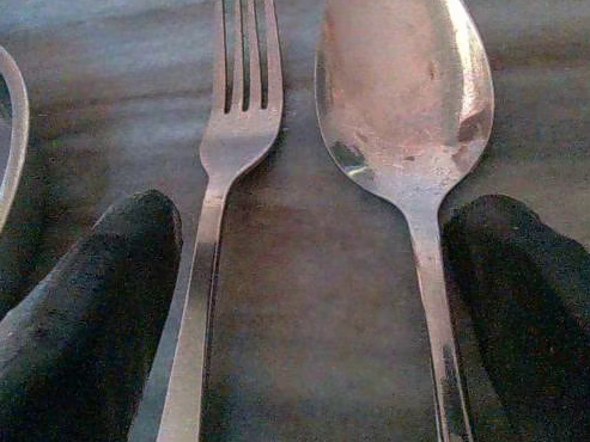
distance from camera to pixel (78, 31) ... 18 centimeters
more remote of pixel (356, 347) and pixel (119, 194) ... Pixel (119, 194)
distance from pixel (287, 190) to pixel (563, 172) ... 6 centimeters
sensor-to-pixel (13, 67) distance ... 13 centimeters
depth at pixel (502, 48) ... 12 centimeters
